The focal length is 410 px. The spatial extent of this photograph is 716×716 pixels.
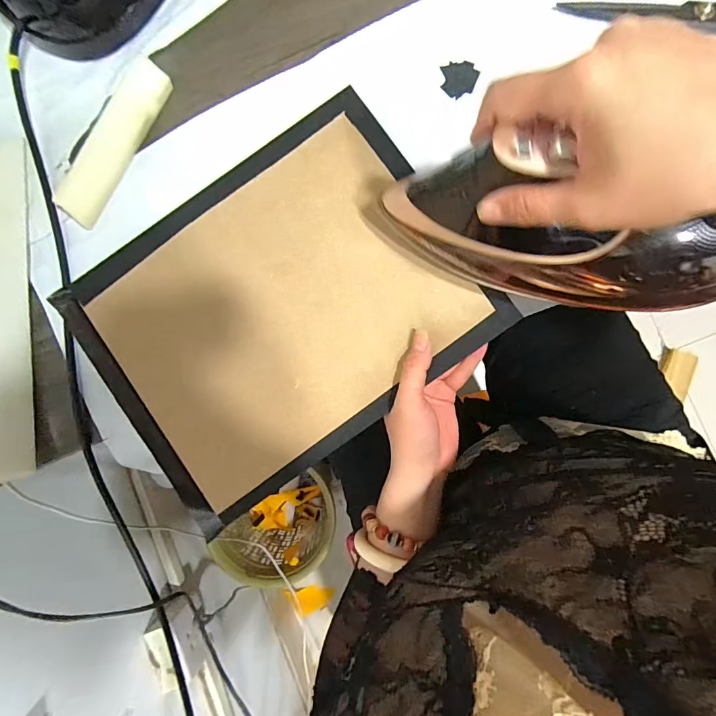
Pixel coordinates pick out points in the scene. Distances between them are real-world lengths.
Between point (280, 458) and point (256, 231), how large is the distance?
7.75 inches

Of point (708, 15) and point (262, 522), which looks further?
point (262, 522)

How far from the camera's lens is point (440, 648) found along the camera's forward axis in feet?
0.676

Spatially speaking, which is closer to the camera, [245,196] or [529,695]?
[529,695]

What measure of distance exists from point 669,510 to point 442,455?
0.172 m

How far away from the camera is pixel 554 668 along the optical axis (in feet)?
0.605

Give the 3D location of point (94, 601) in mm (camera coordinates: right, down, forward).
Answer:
(-346, 320, 542)

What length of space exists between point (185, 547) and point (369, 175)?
71.5 cm

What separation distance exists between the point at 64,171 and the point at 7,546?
397mm

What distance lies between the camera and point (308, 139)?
0.357 metres

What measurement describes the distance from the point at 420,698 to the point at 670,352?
111.9 cm

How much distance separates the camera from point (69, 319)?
1.166 feet

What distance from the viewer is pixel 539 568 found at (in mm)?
217

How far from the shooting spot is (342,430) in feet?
1.135

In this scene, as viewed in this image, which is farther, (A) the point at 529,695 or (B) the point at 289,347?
(B) the point at 289,347

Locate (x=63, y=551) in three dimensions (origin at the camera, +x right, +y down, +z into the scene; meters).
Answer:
(-0.356, 0.233, 0.499)

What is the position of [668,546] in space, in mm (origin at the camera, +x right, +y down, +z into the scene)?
(142, 86, 189)

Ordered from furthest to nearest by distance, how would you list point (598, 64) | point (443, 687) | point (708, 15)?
point (708, 15) → point (443, 687) → point (598, 64)

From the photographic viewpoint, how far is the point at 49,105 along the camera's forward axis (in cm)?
38.2

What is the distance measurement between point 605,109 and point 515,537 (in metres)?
0.221

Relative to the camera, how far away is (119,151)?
0.370 m

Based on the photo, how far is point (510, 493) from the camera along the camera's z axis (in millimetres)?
295

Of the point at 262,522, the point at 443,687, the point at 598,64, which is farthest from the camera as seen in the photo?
the point at 262,522
